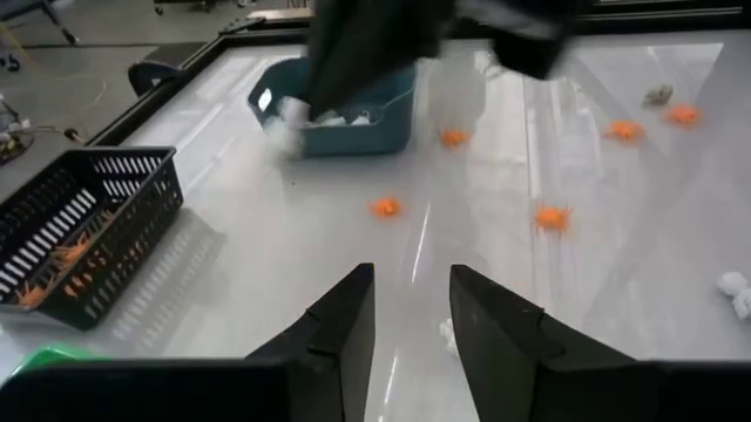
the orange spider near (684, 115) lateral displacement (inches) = right by 11
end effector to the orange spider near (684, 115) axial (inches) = 10
